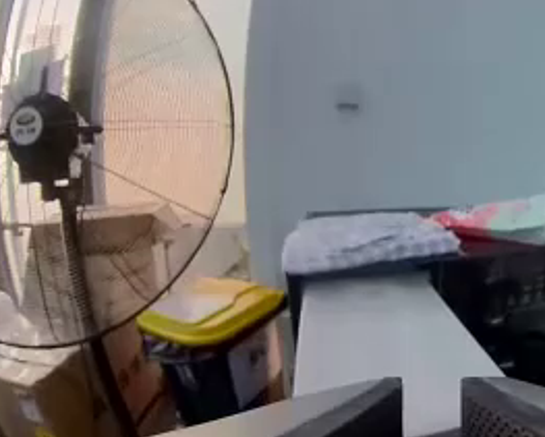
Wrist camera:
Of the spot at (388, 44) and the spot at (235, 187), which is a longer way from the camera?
the spot at (235, 187)
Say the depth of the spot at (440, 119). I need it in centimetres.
102.7 cm
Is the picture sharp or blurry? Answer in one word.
Blurry
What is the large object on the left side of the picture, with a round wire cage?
It is a large standing fan.
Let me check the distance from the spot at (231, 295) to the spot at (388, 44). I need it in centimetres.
105.3 cm
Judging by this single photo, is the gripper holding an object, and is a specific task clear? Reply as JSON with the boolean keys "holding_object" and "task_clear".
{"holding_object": false, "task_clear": false}
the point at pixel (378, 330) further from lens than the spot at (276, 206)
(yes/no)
no
